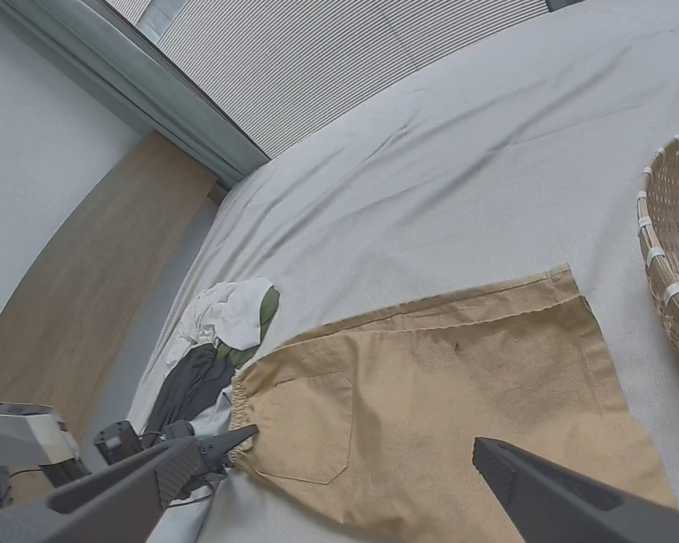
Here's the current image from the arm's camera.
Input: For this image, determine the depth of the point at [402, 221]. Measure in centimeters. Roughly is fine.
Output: Around 47 centimeters
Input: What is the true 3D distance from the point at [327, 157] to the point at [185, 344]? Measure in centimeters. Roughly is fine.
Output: Around 63 centimeters
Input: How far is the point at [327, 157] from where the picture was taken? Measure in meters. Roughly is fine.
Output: Around 0.84 meters
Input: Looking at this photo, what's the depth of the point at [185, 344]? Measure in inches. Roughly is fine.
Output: Around 24 inches
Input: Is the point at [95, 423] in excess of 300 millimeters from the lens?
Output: Yes
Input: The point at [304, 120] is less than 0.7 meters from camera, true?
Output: No
